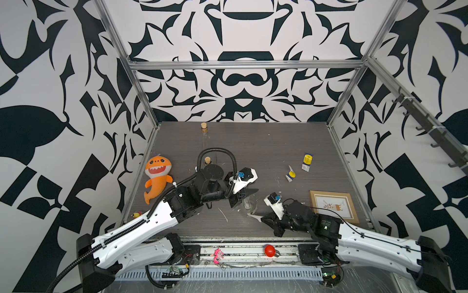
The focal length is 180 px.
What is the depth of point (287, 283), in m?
0.697
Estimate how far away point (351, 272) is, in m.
0.719
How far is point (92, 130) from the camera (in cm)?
73.4
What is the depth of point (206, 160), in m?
0.727
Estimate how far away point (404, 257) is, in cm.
46.2
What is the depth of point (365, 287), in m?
0.694
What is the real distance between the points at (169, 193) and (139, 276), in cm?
46.9
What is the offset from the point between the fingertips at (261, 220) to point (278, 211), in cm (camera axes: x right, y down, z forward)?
5.3, -6.3, -7.1
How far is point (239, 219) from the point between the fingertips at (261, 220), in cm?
13.0
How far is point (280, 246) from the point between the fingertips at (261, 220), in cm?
15.5
